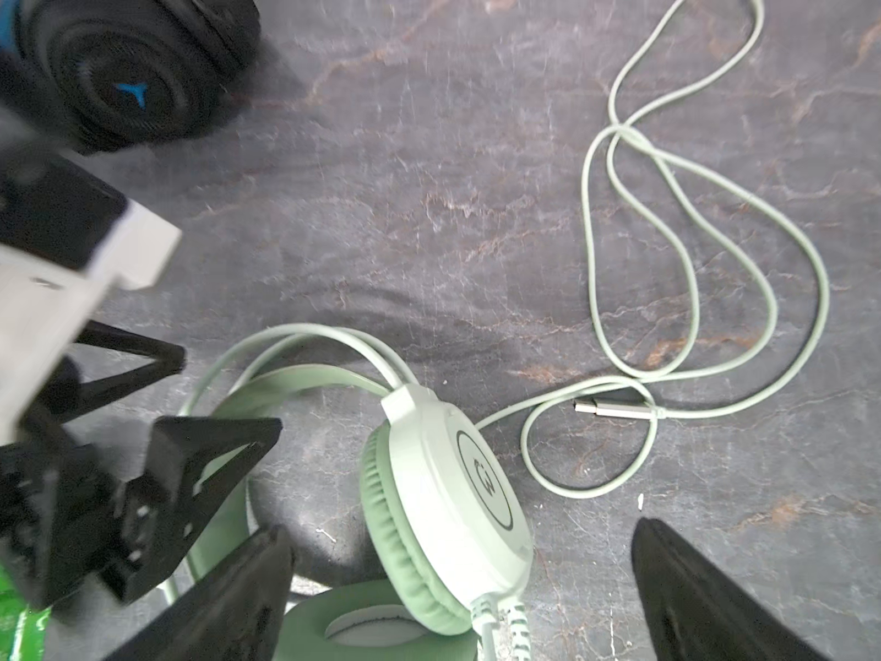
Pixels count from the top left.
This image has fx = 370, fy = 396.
How would the gripper need to translate, in its own coordinates, for its tips to touch the black headphones in inches? No need to be exact. Positive means right and down and forward.
[-8, -5, 9]
